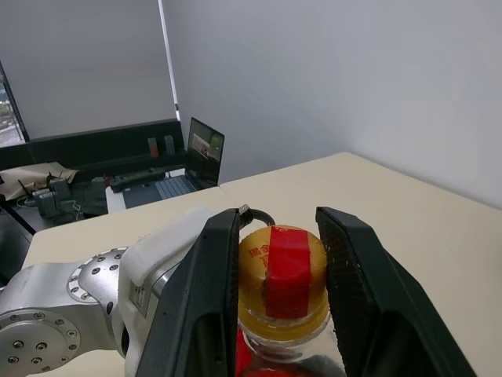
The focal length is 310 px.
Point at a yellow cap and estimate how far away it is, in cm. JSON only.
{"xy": [281, 275], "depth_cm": 7.9}
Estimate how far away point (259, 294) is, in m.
0.08
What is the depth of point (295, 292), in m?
0.08
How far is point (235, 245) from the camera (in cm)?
7.8
